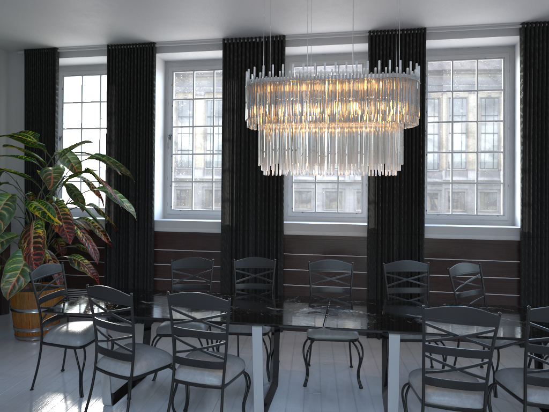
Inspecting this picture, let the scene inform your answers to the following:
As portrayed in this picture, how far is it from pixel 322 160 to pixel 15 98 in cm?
460

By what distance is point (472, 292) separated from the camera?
13.6ft

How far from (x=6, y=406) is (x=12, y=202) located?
1.96 m

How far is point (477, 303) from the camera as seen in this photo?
496 centimetres

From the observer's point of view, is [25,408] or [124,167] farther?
[124,167]

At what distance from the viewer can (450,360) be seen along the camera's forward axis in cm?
445

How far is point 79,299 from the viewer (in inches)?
147

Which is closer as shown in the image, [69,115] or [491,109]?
[491,109]

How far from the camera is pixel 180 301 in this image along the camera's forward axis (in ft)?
9.41

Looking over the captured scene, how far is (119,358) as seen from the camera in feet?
9.92

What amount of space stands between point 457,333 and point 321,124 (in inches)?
63.4

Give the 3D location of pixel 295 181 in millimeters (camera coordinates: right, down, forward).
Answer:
(247, -64, 5682)

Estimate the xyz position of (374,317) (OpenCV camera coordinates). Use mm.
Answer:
(689, 902, 3274)

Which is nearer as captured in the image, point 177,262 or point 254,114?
point 254,114

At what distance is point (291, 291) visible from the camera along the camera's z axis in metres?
5.33

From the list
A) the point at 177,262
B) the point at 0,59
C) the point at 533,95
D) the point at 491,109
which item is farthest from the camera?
the point at 0,59

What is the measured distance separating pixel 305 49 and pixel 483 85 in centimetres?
204

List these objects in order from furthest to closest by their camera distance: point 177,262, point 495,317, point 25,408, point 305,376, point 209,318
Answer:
point 177,262
point 305,376
point 25,408
point 209,318
point 495,317

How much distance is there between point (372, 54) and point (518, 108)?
5.46ft

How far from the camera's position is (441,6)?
14.6ft

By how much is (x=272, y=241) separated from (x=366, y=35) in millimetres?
2497

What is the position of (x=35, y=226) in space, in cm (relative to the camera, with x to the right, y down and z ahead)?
(-226, 37, 448)

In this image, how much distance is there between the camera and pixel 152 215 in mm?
5572
